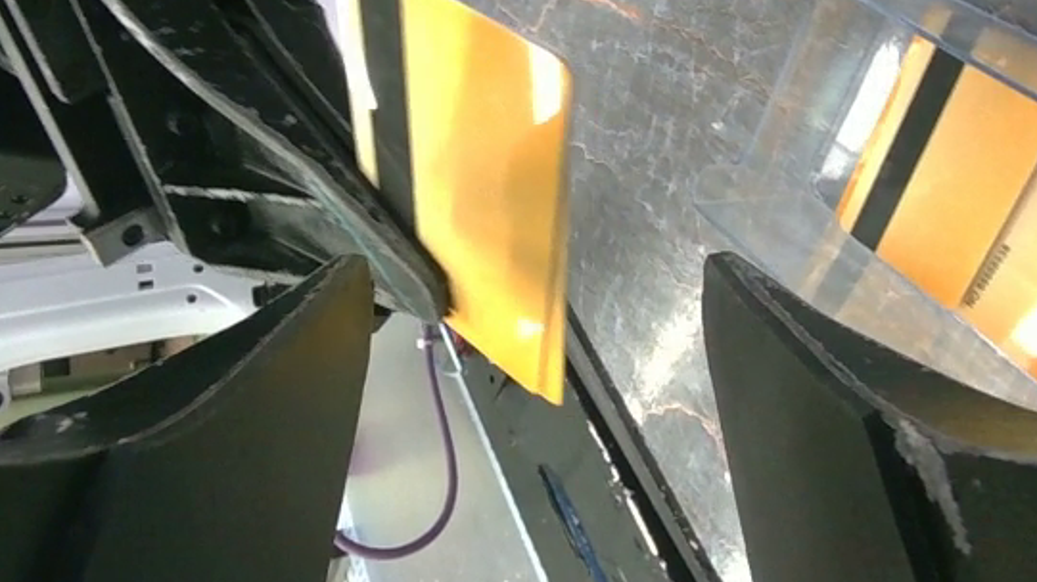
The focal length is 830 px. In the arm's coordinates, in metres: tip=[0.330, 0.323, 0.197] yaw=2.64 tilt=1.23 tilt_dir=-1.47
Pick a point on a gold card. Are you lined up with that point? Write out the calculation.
Gold card: at (460, 89)
Spot straight below the gripper: (538, 268)
Error right in the image ≈ 0.002 m
Error up in the image ≈ 0.032 m
Image right, in the arm's axes = (cos(yaw), sin(yaw)) = (cos(2.64), sin(2.64)) = (-0.877, 0.481)
Image up, in the arm's axes = (-sin(yaw), cos(yaw)) = (-0.481, -0.877)
Move = error right × image right + error up × image up = 0.002 × (-0.877, 0.481) + 0.032 × (-0.481, -0.877) = (-0.017, -0.027) m
Goal = tip + move = (0.330, 0.323) + (-0.017, -0.027) = (0.313, 0.296) m
Length of the move = √((-0.017)² + (-0.027)²) = 0.032 m
Lined up (within 0.02 m)? 0.032 ≥ 0.02, so no
